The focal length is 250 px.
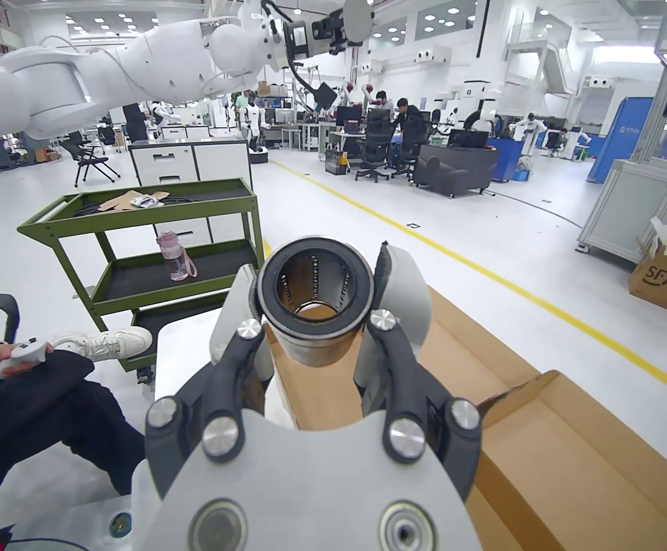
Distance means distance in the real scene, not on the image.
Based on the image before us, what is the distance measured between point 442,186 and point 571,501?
360.9 centimetres

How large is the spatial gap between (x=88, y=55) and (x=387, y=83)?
7.129 meters

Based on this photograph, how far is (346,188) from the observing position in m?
3.553

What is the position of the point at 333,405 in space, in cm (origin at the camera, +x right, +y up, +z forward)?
(1.1, -25.1, 43.5)

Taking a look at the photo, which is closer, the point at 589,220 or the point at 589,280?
the point at 589,280

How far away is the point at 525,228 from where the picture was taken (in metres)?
2.513

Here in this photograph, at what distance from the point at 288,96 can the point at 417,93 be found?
299.9 centimetres

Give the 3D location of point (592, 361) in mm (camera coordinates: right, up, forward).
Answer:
(1354, -499, 1149)

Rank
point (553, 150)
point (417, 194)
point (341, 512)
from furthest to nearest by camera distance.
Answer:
point (553, 150), point (417, 194), point (341, 512)

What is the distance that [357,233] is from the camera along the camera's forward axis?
2335mm

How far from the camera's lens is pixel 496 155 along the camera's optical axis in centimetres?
321.7

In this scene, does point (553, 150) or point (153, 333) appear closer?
point (153, 333)

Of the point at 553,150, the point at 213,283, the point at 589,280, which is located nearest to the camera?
the point at 213,283

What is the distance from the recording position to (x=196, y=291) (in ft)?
3.192

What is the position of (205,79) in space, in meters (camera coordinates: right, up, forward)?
(-0.208, 0.314, 0.408)

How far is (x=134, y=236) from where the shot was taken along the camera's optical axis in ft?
7.412

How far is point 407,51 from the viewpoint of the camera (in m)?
5.531

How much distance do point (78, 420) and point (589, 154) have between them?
807.4 cm

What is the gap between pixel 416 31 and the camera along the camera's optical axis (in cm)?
531.6

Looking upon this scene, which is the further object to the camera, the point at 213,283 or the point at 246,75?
the point at 213,283

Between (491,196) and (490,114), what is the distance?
1063mm

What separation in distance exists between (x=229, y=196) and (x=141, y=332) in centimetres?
58.3

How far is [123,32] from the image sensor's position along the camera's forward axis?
16.599 feet
